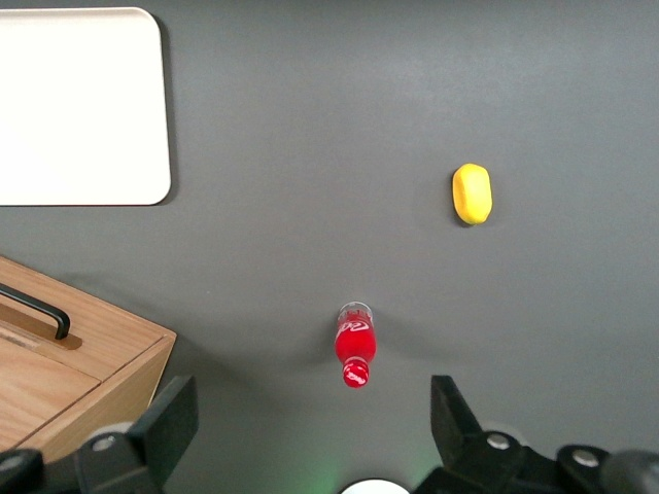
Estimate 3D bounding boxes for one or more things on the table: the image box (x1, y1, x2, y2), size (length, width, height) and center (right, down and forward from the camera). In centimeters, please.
- red soda bottle: [335, 302, 377, 388]; [4.6, 4.3, 18.5]; [3.1, 11.3, 51.1] cm
- yellow lemon: [453, 164, 492, 224]; [7.9, 4.6, 3.6]; [19.8, -7.4, 55.2] cm

